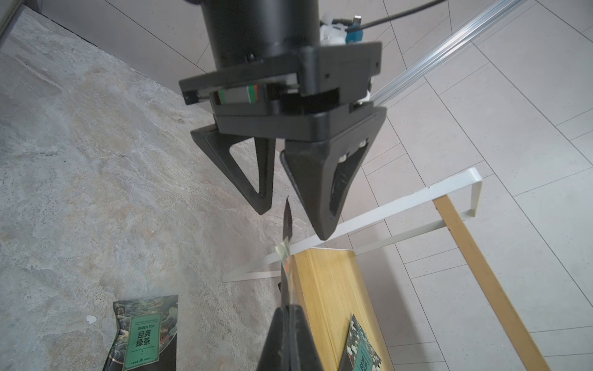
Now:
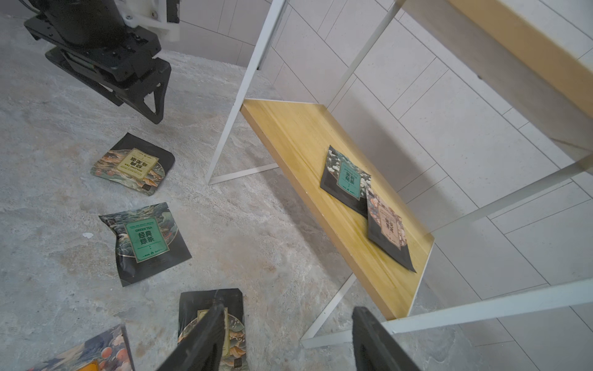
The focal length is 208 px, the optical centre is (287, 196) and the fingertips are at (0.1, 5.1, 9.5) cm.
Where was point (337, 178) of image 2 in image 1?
[353, 365]
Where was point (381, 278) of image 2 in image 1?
out of view
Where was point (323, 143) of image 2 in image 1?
[347, 308]
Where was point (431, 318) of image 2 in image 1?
out of view
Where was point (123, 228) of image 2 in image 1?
[128, 323]
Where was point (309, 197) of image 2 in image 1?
out of view
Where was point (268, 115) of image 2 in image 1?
[310, 269]
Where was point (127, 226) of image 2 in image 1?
[133, 321]
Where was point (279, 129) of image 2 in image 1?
[316, 289]
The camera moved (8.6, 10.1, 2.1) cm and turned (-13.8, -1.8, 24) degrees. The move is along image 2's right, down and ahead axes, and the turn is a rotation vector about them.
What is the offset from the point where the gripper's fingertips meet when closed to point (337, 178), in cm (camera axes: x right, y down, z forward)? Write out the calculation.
Match in image 1: (353, 365)
Lens distortion: small, but non-square pixels can throw off triangulation
Estimated depth ≈ 26.9 cm
Right of the camera = (x − centre x) × depth / focal length = (337 − 287) × 26.9 / 208 = 6.5 cm
Down from the camera = (y − centre y) × depth / focal length = (178 − 196) × 26.9 / 208 = -2.3 cm
From the fingertips = (right, down, depth) − fingertips = (6.5, -2.3, 26.9) − (0.1, 5.1, 9.5) = (6.4, -7.4, 17.4) cm
Between the fingers? no
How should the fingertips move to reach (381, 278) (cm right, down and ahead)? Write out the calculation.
Match in image 1: out of view, so can't triangulate
Estimated depth ≈ 21.4 cm
Right of the camera ≈ 9.7 cm
Down from the camera ≈ 7.9 cm
From the fingertips = (right, down, depth) − fingertips = (9.7, 7.9, 21.4) − (0.1, 5.1, 9.5) = (9.6, 2.8, 11.9) cm
Between the fingers? no
